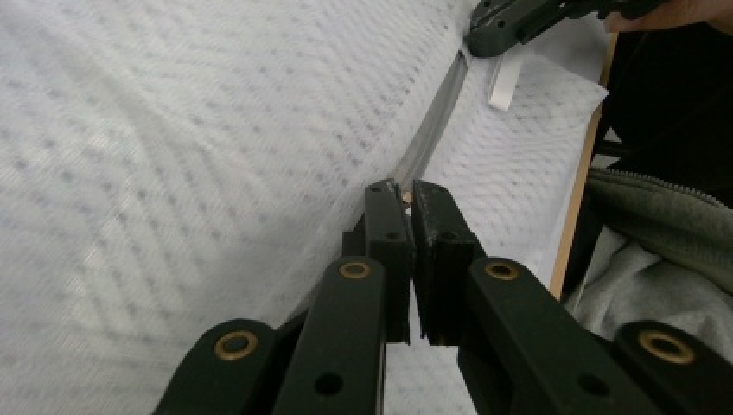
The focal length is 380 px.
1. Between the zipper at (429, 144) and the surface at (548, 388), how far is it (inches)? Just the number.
4.5
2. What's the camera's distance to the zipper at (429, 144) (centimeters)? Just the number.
14.9
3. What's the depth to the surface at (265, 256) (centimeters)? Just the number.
10.9
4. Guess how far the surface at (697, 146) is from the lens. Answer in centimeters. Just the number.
28.4
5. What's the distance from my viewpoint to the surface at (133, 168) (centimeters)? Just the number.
9.6
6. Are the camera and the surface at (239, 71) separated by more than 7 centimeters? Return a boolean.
True
